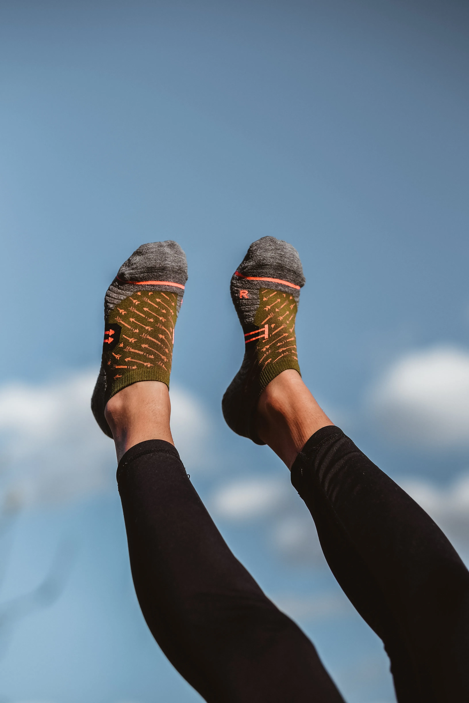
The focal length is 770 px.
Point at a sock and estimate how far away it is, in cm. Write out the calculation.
Location: (264, 325)
Edges: (245, 436), (278, 240)
Apparent size = √((278 − 245)² + (436 − 240)²) = 199 px
Physical size ≈ 21.5 cm
Distance from the camera = focal length × physical size / apparent size = 770 × 21.5 / 199 = 83.2 cm
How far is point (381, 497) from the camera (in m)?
0.55
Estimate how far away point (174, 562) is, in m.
0.50
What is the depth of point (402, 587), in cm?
51.1
